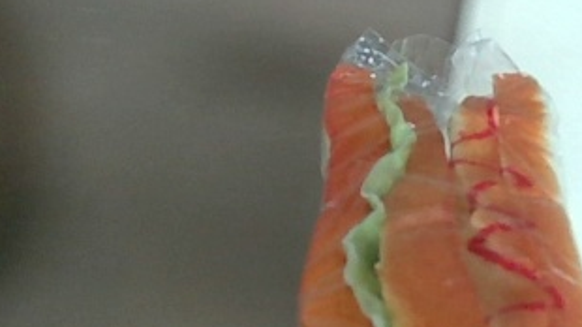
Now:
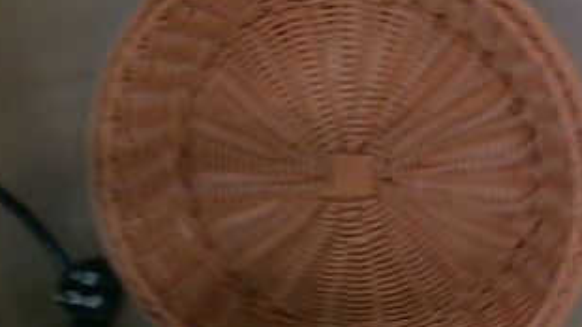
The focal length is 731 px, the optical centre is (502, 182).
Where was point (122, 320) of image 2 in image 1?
out of view
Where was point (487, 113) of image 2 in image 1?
out of view
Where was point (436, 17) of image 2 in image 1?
out of view
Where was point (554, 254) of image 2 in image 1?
out of view
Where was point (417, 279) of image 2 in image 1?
out of view
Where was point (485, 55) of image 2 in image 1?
out of view
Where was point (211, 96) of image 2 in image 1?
out of view
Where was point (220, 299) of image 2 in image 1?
out of view
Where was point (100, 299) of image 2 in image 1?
out of view
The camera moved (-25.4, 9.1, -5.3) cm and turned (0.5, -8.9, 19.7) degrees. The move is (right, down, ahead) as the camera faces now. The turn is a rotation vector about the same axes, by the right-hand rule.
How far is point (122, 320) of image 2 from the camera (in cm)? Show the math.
Match in image 1: out of view, so can't triangulate
Depth ≈ 49.9 cm
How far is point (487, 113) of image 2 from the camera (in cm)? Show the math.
Match in image 1: out of view, so can't triangulate
Depth ≈ 44.1 cm
